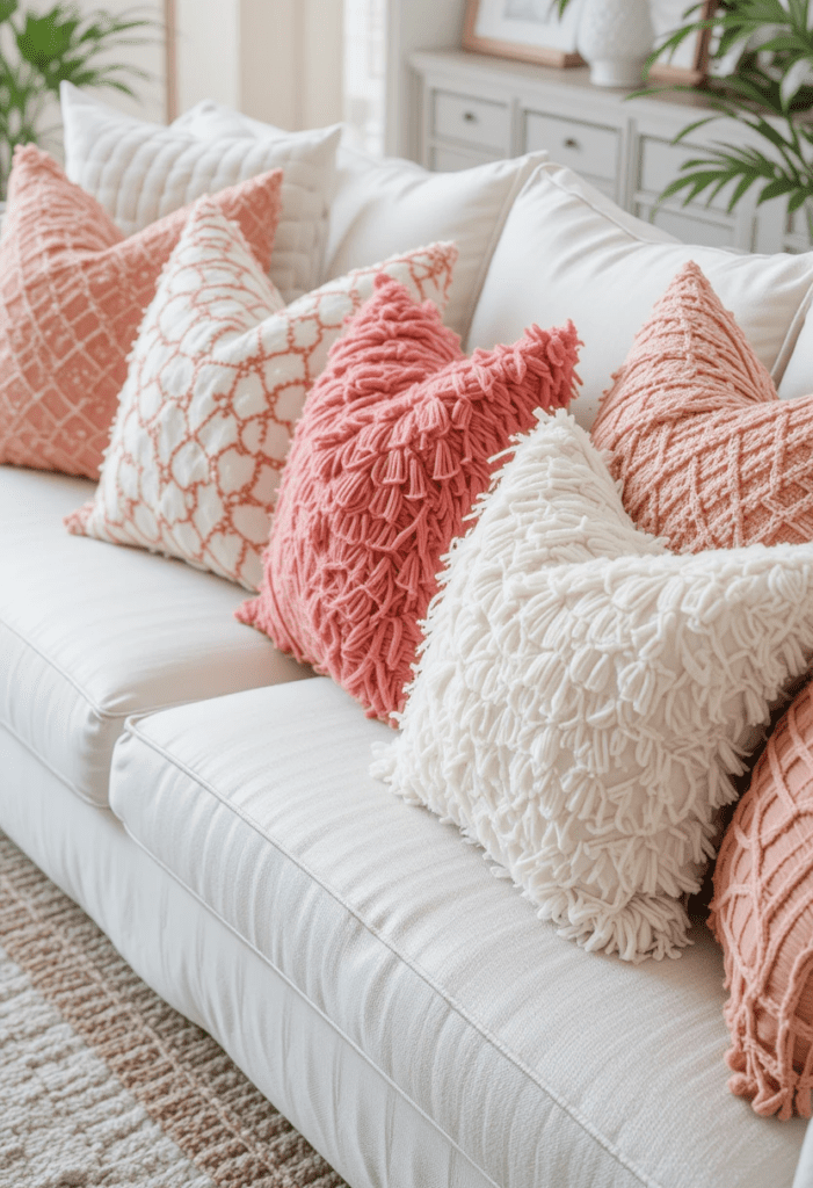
distance the coral throw pillow at 391,484 to the white quilted pillow at 200,169:
3.2 ft.
camera-to-white quilted pillow at 200,169 distance:
10.1 ft.
range to the coral throw pillow at 391,484:
7.6 ft.
